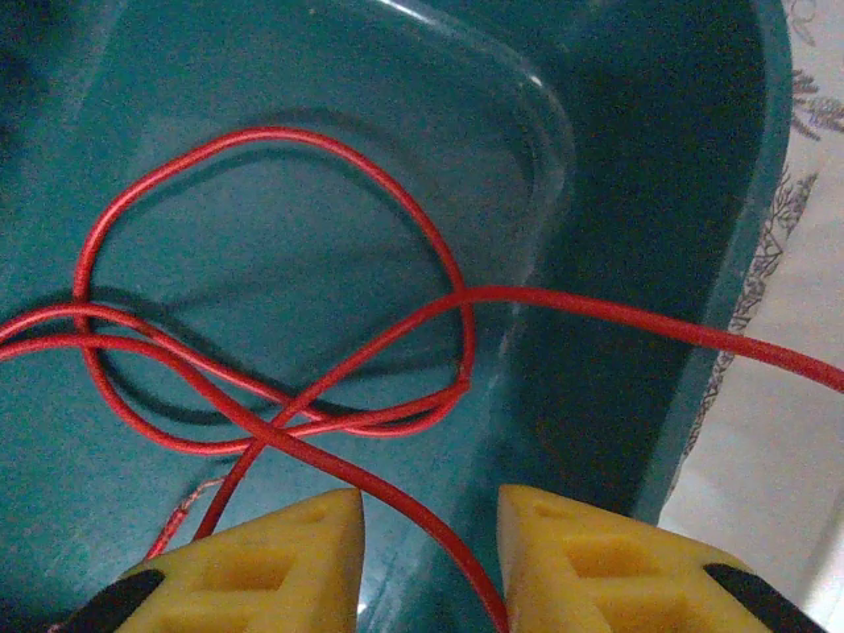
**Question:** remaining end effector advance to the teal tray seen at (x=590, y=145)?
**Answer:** Around 8cm forward.

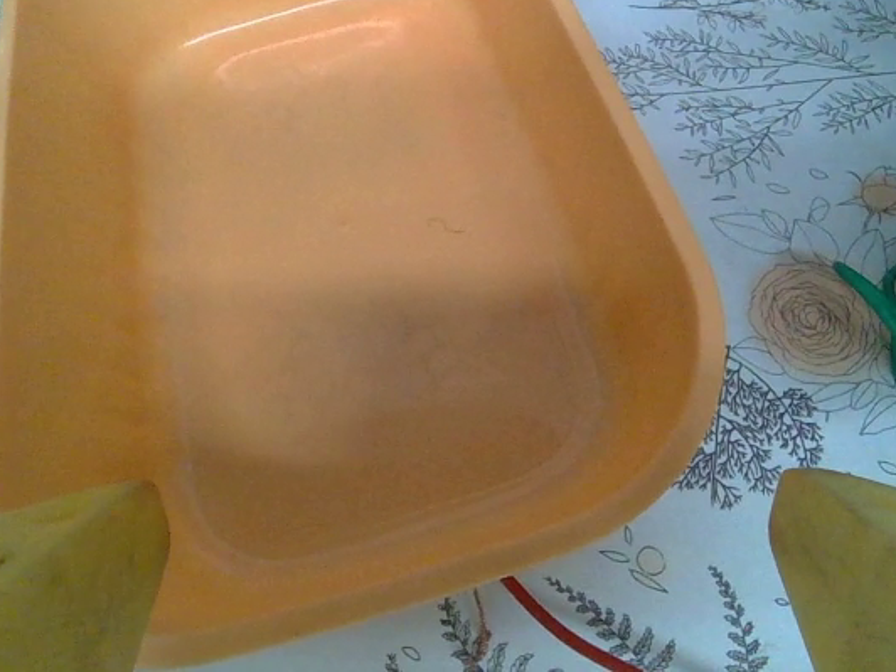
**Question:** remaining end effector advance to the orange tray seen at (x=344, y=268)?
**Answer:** Around 13cm forward.

